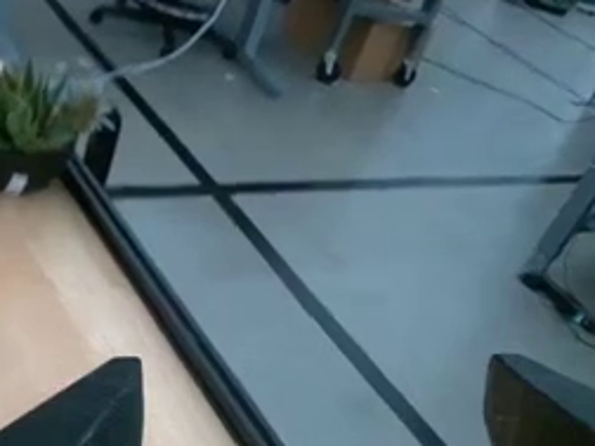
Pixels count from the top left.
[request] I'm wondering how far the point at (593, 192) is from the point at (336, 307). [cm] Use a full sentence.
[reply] The segment joining the point at (336, 307) and the point at (593, 192) has a length of 108.5 centimeters.
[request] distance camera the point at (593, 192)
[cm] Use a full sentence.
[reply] In camera coordinates, the point at (593, 192) has a depth of 269.9 centimeters.
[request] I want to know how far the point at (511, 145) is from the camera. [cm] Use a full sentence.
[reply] The point at (511, 145) lies at roughly 390.2 centimeters from the camera.
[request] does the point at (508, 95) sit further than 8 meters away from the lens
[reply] no
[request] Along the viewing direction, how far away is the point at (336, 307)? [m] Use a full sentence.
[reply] The distance from the camera to the point at (336, 307) is 2.208 meters.
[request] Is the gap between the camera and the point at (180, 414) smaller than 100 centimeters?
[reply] yes
